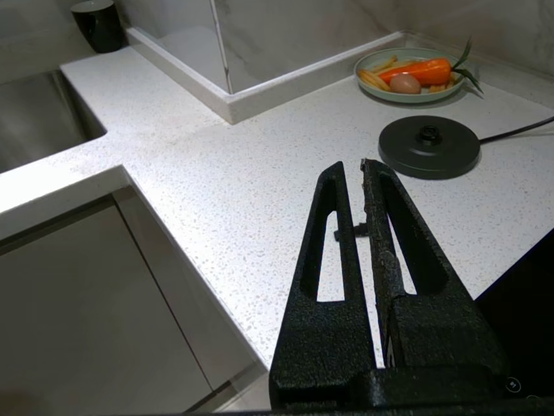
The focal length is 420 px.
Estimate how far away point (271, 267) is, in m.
0.45
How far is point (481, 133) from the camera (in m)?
0.63
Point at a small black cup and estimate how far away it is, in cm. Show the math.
Pixel: (95, 11)
Endpoints: (81, 32), (119, 19)
Span in the image = √((119 − 81)² + (32 − 19)²) = 40 px
Real span ≈ 8.7 cm
Depth = focal length × real span ÷ span in the image = 420 × 8.7 ÷ 40 = 91.3 cm
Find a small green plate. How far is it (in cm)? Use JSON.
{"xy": [375, 59], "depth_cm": 80.3}
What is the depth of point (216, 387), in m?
1.09
